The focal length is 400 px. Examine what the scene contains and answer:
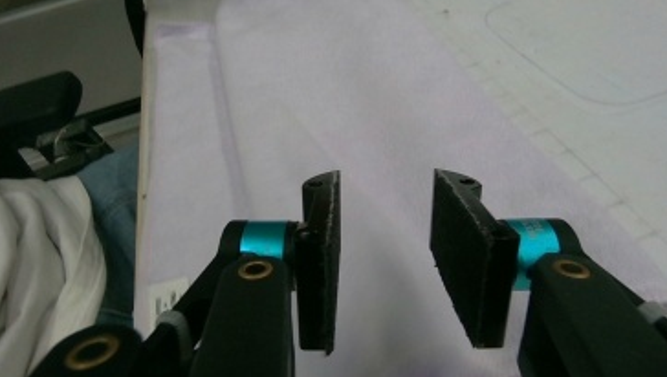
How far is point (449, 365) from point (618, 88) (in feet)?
0.658

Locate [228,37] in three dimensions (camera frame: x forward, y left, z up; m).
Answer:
(0.370, 0.097, 0.140)

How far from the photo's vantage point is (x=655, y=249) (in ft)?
0.556

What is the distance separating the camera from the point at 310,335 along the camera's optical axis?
0.261 feet

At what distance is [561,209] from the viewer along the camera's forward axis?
0.190 m

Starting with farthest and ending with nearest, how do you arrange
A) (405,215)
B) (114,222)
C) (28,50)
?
(28,50)
(114,222)
(405,215)

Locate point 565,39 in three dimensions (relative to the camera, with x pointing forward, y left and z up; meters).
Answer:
(0.277, -0.165, 0.107)

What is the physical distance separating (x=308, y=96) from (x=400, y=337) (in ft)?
0.605

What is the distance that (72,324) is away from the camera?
0.282m

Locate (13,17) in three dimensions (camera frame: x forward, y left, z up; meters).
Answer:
(2.298, 1.805, 0.969)

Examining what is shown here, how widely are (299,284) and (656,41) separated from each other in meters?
0.311

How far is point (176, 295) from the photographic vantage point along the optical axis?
0.200 meters

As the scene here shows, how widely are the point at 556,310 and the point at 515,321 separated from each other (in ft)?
0.369

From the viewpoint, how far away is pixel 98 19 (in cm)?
208.5

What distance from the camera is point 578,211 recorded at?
0.618ft

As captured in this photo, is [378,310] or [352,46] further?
[352,46]

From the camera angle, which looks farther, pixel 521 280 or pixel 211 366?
pixel 521 280

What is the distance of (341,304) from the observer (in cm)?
18.0

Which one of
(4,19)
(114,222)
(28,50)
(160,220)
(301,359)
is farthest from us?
(4,19)

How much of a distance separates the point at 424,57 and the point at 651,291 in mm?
205

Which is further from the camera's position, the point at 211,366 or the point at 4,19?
the point at 4,19

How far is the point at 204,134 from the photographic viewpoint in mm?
282

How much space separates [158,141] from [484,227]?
0.863 feet
